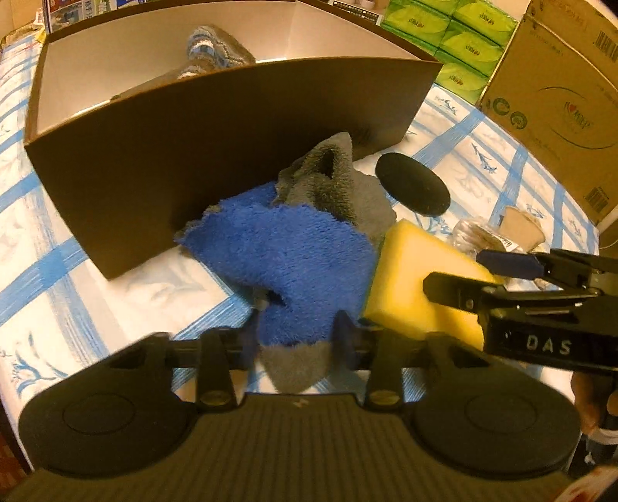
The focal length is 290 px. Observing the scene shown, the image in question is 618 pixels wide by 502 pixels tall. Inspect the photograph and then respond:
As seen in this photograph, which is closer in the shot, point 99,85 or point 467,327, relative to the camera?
point 467,327

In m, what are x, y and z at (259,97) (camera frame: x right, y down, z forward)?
(-0.021, -0.077, 0.136)

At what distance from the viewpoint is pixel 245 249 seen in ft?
0.503

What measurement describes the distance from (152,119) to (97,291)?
0.404 feet

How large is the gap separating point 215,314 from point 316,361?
0.069m

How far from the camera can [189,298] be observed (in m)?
0.172

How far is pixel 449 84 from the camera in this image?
49.2cm

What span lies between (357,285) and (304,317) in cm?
4.3

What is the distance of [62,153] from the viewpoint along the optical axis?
8.2 centimetres

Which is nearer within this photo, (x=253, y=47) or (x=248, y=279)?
(x=248, y=279)

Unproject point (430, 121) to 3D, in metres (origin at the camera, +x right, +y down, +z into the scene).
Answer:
(0.197, -0.188, 0.378)

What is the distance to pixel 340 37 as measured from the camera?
0.986ft

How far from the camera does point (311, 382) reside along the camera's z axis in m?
0.151

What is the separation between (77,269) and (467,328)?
0.267m

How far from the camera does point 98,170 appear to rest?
10.2 centimetres

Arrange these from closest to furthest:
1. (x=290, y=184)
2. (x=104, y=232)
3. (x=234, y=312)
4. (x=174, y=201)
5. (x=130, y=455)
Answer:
(x=130, y=455), (x=104, y=232), (x=174, y=201), (x=234, y=312), (x=290, y=184)

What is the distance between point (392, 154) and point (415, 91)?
0.074 metres

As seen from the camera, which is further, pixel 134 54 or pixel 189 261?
pixel 134 54

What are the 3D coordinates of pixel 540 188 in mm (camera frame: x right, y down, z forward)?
(434, -101, 377)

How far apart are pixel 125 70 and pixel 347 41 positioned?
275mm

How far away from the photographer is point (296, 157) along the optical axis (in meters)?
0.205

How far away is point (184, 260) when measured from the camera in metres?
0.185

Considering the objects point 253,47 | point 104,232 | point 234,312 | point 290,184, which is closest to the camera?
point 104,232
